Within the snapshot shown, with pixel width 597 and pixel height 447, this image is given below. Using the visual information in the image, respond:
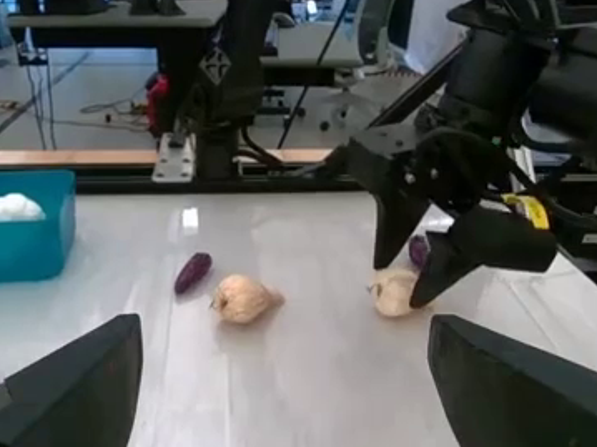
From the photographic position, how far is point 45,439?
0.060 m

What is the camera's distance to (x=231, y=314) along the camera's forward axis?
43.7cm

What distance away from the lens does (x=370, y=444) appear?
0.349 meters

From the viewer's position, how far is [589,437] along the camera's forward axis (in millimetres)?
69

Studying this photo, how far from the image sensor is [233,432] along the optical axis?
1.138 feet

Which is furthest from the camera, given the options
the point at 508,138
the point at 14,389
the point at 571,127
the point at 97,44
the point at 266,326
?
the point at 97,44

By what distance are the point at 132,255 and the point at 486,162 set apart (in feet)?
1.140

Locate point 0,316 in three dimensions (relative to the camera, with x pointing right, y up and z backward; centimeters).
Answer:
(-25.8, -8.0, -43.7)

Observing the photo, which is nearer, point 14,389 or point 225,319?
point 14,389

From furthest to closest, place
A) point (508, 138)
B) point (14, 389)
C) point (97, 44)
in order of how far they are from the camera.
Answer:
point (97, 44) → point (508, 138) → point (14, 389)

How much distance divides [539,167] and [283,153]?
1.190 feet

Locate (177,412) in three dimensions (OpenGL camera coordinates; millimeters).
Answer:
(-84, -131, -359)

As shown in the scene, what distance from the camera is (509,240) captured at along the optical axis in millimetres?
359

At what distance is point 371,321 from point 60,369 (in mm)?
414

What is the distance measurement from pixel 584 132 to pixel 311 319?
0.801 feet

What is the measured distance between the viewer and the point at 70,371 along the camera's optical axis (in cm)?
7.3

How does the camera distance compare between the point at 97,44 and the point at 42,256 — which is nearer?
the point at 42,256

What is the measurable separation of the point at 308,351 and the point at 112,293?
192mm

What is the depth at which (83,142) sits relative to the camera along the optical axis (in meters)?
3.263

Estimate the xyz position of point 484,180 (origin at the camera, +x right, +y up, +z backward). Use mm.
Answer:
(128, 29, -394)

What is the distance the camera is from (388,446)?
1.144ft
